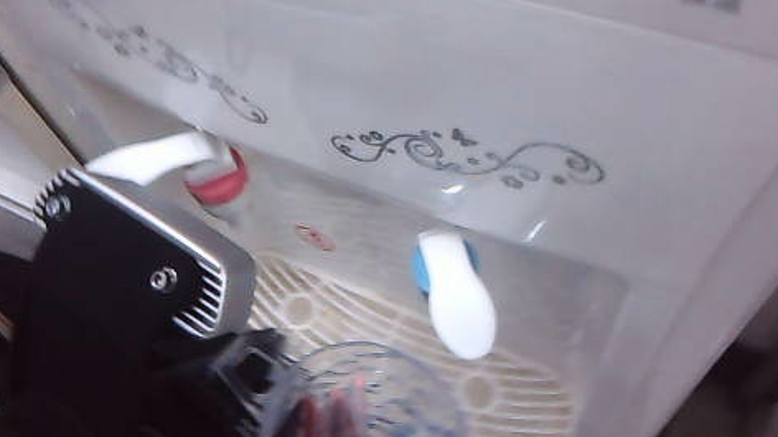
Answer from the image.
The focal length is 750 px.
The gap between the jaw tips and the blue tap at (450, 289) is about 0.155 meters.
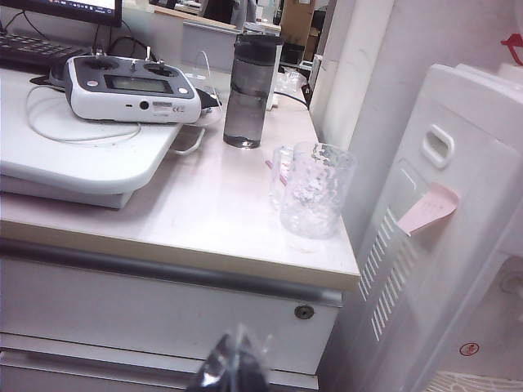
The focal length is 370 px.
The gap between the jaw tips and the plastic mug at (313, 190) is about 0.337 meters.
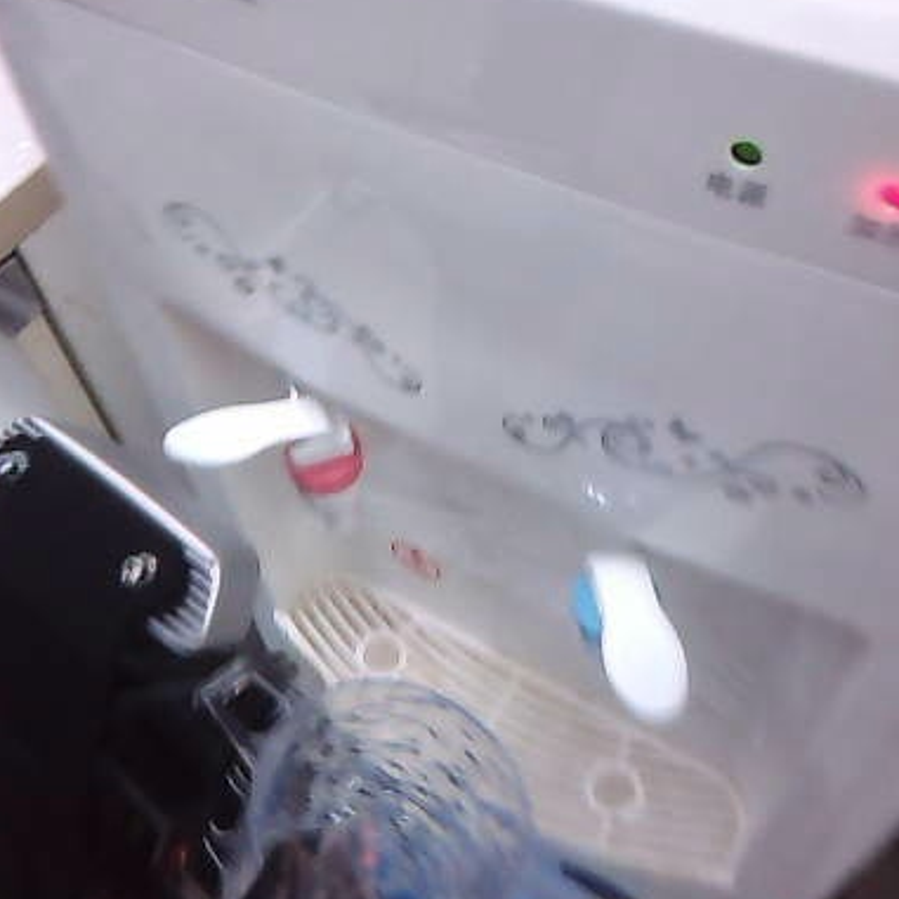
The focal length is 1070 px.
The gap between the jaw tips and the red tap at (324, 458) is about 0.246 meters.
